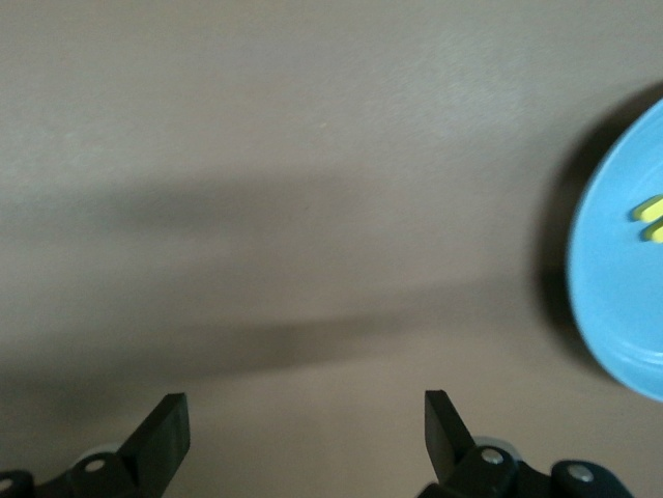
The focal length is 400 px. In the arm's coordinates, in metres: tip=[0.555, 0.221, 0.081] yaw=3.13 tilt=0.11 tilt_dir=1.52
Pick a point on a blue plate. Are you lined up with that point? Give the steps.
Blue plate: pixel (615, 265)
Spot straight below the gripper: (315, 316)
Error right in the picture ≈ 0.180 m
Error up in the picture ≈ 0.031 m
Picture right, in the arm's axes = (cos(yaw), sin(yaw)) = (cos(3.13), sin(3.13)) = (-1.000, 0.012)
Picture up, in the arm's axes = (-sin(yaw), cos(yaw)) = (-0.012, -1.000)
Move = error right × picture right + error up × picture up = 0.180 × (-1.000, 0.012) + 0.031 × (-0.012, -1.000) = (-0.180, -0.029) m
New position = tip + move = (0.555, 0.221) + (-0.180, -0.029) = (0.375, 0.192) m
Distance to move = √((-0.180)² + (-0.029)²) = 0.182 m
Lined up (within 0.02 m)? 0.182 ≥ 0.02, so no
